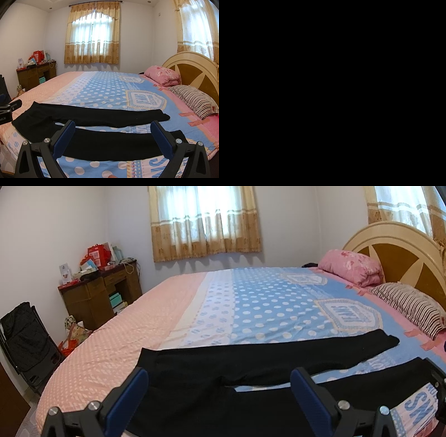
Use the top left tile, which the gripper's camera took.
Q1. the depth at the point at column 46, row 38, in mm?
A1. 2074 mm

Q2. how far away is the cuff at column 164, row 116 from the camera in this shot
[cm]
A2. 41.6 cm

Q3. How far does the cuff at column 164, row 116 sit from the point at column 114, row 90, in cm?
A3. 46.7 cm

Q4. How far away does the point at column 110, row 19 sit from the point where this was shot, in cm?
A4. 189.3 cm

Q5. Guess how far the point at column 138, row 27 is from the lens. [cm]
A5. 193.8 cm

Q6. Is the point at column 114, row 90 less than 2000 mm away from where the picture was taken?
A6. yes

